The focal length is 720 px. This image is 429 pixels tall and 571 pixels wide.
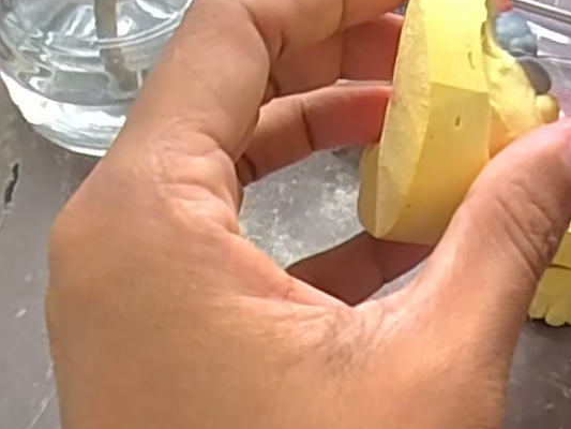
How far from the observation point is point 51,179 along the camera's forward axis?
24.4 centimetres

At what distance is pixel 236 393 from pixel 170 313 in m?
0.014

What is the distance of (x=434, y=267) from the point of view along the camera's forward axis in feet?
0.386

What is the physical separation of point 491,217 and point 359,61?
0.171 feet

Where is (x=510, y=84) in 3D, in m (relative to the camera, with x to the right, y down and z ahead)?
(0.043, -0.024, 0.129)

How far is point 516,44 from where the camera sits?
5.15 inches

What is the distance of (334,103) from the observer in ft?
0.540

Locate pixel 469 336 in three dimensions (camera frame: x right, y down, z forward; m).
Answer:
(0.028, 0.018, 0.107)

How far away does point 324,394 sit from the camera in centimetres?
10.5

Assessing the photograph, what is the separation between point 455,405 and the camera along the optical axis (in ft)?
0.338

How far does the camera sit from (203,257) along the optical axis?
0.353 ft

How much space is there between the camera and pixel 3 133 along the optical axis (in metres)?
0.256

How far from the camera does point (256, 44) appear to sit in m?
0.123

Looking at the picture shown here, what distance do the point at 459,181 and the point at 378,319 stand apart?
3.3 centimetres

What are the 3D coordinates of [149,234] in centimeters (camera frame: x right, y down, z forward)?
(-1.8, 0.2, 10.6)
